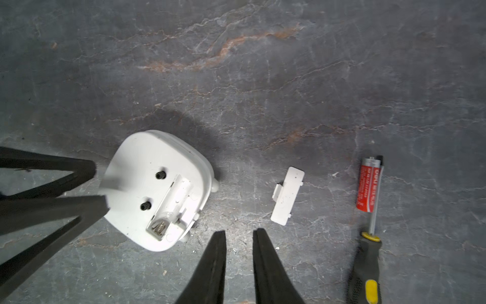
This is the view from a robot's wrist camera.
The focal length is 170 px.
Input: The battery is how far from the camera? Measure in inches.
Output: approximately 6in
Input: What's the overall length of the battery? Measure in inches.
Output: approximately 2in
